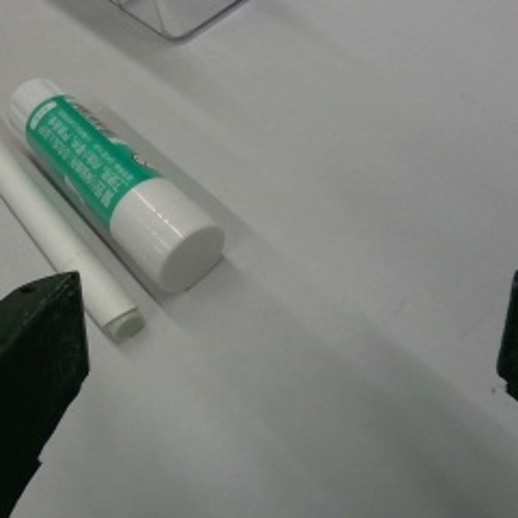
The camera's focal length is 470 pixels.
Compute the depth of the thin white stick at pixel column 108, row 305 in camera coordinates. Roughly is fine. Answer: The depth is 0.14 m.
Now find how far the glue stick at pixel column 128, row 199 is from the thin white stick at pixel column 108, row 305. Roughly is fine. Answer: Estimated: 0.03 m.
